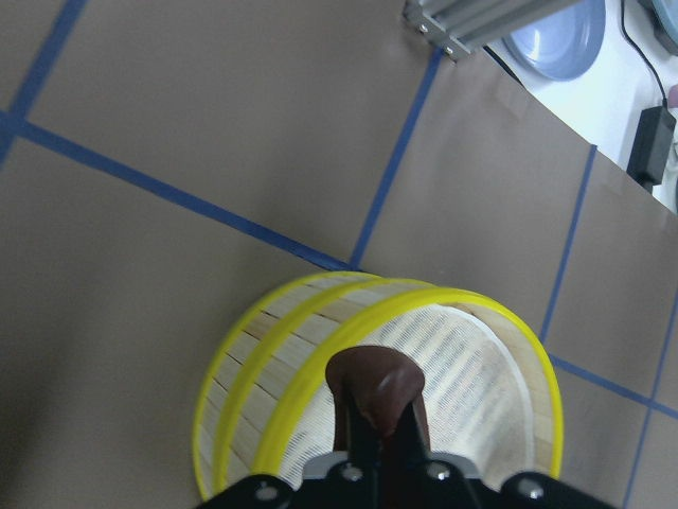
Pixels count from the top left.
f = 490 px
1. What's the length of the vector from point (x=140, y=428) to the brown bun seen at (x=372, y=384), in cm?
~23.3 cm.
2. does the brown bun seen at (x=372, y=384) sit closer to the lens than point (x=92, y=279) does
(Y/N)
Y.
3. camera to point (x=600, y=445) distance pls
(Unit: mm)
~564 mm.
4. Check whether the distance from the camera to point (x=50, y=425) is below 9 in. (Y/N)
N.
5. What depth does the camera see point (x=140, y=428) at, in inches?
~12.5 in.
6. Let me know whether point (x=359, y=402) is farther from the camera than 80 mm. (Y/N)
Y.
